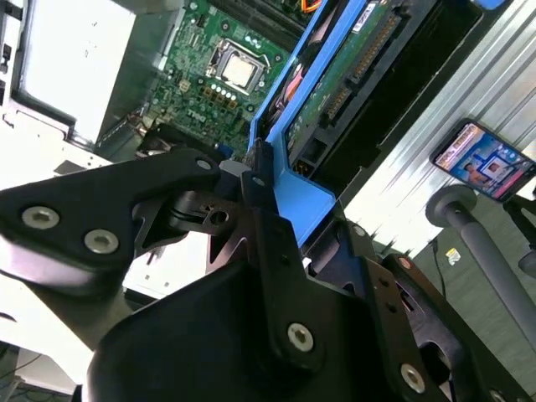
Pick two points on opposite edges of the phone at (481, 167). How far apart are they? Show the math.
True size ≈ 8.0 cm
Edges: (469, 185), (500, 139)
Apparent size = √((500 - 469)² + (185 - 139)²) = 55 px
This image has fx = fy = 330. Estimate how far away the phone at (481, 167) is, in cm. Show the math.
Depth = focal length · true size / apparent size = 330 · 8.0 / 55 = 48.0 cm
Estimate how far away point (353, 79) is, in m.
0.12
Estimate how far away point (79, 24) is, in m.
0.28
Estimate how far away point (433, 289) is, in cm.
11.2
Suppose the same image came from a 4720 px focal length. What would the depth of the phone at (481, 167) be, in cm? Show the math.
Depth = focal length · true size / apparent size = 4720 · 8.0 / 55 = 686.5 cm
